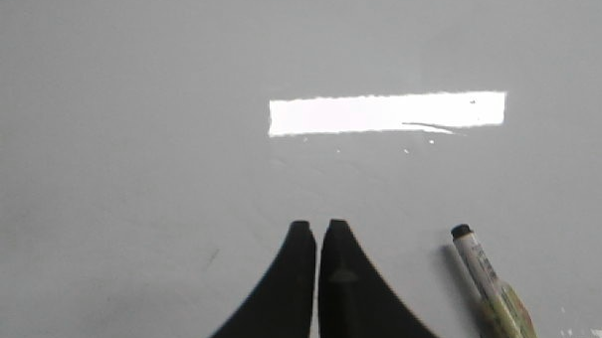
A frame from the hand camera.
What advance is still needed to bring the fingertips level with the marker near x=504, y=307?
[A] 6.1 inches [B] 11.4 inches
A
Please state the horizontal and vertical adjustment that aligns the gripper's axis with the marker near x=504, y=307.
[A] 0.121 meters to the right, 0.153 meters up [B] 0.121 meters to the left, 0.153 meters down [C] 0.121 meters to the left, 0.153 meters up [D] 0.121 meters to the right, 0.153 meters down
D
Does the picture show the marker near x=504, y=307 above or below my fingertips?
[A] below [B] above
A
